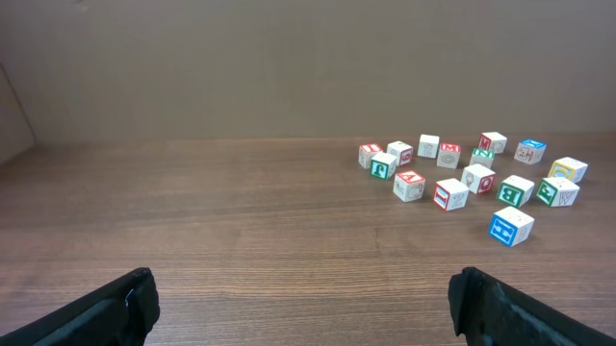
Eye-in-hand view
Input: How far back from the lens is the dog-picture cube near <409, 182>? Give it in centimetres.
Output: approx. 41.8 cm
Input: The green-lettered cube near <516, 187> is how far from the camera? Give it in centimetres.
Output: approx. 40.1 cm
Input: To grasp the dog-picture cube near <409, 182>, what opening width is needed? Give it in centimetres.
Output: approx. 3.9 cm
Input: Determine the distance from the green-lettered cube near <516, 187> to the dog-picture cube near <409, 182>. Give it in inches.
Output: approx. 5.3 in
